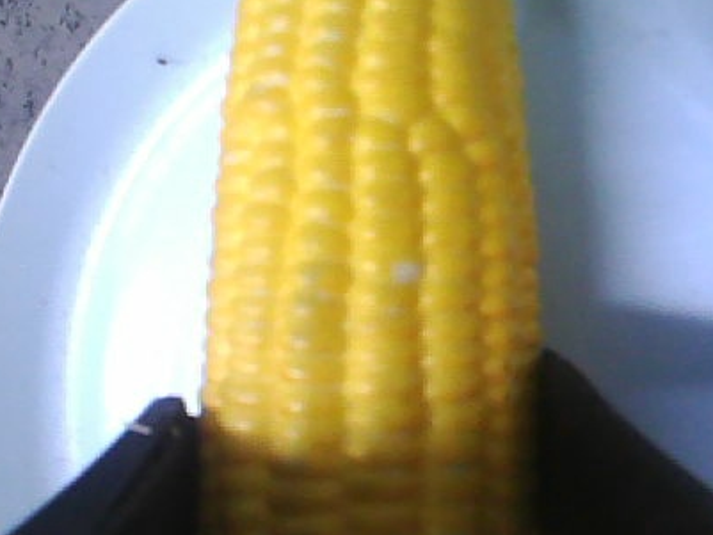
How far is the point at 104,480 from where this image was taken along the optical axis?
0.091 metres

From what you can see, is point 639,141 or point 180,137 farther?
point 180,137

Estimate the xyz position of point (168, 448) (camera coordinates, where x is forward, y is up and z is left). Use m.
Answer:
(0.099, -0.020, 0.021)

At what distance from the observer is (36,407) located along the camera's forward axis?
0.198 meters

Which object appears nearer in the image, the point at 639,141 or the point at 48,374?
the point at 639,141

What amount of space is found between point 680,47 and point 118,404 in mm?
136

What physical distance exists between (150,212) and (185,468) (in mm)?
100

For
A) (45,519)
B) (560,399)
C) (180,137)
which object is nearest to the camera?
(45,519)

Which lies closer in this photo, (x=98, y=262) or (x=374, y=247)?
(x=374, y=247)

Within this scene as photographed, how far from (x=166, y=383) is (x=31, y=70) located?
0.096 m

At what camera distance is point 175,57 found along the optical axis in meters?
0.184

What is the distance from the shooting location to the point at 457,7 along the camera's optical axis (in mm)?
113

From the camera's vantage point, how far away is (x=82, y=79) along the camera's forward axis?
185 mm

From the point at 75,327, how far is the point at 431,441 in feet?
0.405

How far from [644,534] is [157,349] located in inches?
5.14

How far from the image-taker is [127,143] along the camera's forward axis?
0.193 meters

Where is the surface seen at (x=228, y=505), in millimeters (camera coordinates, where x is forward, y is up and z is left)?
(103, -27, 15)

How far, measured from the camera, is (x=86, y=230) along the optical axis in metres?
0.199

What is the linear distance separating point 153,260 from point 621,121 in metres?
0.105

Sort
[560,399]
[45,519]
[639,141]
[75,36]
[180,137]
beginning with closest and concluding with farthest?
1. [45,519]
2. [560,399]
3. [639,141]
4. [180,137]
5. [75,36]

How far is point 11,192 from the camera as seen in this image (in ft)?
0.636

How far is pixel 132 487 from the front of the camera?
90 mm

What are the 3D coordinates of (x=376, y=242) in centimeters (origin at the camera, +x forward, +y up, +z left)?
(10.3, 0.3, -0.2)
